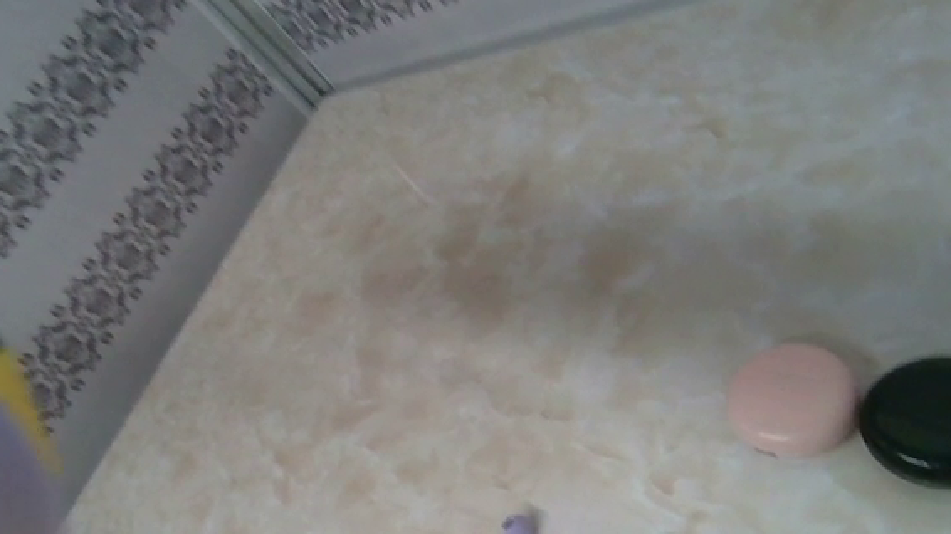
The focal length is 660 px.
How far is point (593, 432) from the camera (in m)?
0.336
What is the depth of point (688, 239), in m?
0.357
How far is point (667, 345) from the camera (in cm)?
33.3
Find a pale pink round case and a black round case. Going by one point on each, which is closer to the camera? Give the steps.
Pale pink round case: pixel (790, 398), depth ≈ 26.4 cm
Black round case: pixel (909, 418), depth ≈ 23.4 cm
Comparison: 23.4 < 26.4
Answer: black round case
